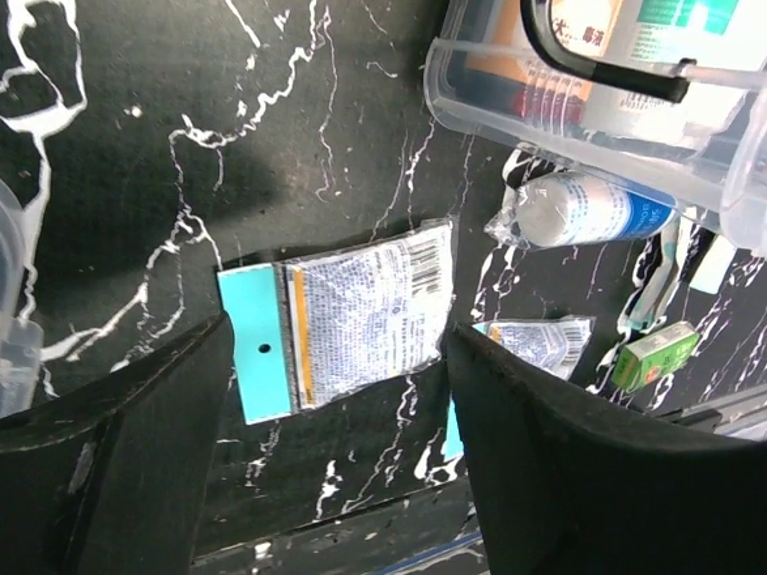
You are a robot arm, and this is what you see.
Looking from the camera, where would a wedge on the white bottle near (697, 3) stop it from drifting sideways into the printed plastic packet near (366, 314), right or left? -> Left.
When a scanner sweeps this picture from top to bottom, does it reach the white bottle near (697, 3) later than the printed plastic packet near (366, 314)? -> No.
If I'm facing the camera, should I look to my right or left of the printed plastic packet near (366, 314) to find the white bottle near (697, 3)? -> Left.
